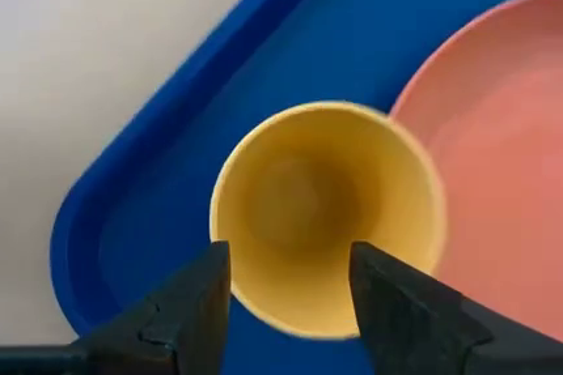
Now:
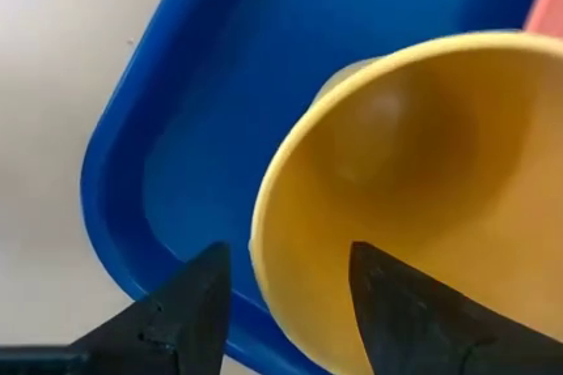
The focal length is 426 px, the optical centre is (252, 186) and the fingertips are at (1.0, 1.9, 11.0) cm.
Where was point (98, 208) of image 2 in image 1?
[69, 240]
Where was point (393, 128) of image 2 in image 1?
[301, 202]
